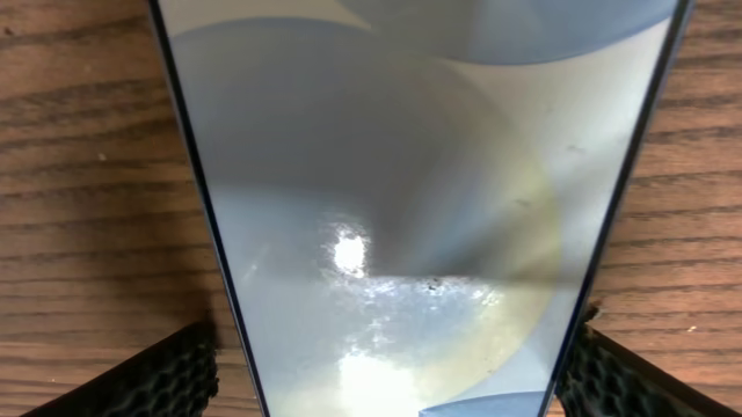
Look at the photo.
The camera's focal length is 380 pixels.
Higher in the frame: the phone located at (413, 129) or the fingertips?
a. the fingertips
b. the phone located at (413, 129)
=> b.
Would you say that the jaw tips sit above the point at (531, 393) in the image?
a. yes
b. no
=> a.
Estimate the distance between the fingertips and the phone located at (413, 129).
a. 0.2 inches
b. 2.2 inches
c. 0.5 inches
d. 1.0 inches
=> b.
